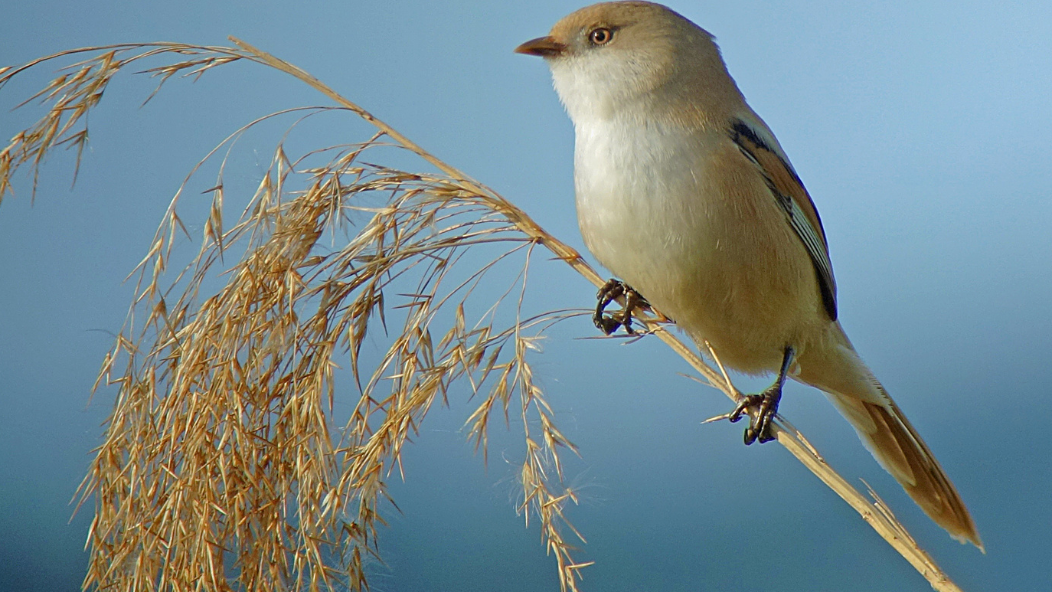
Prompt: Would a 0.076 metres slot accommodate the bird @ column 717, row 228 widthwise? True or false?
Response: True.

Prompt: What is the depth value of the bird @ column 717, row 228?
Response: The depth of the bird @ column 717, row 228 is 23.6 centimetres.

